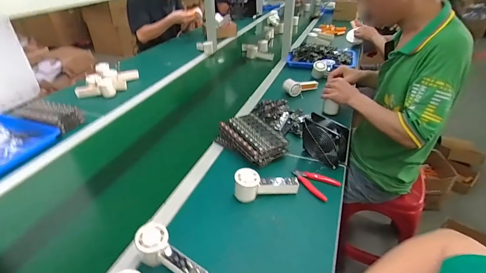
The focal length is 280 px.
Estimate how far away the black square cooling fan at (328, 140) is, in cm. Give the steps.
Edge pixels: (302, 128), (347, 150)
Actual size parallel to the image plane ~ 13.4 cm
Size in pixels = sqrt((347 - 302)**2 + (150 - 128)**2) = 50 px
Depth = focal length * actual size / size in pixels = 280 * 13.4 / 50 = 75.0 cm
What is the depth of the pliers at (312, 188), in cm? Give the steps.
Edge pixels: (293, 173), (327, 198)
Actual size parallel to the image plane ~ 10.9 cm
Size in pixels = sqrt((327 - 293)**2 + (198 - 173)**2) = 42 px
Depth = focal length * actual size / size in pixels = 280 * 10.9 / 42 = 72.7 cm
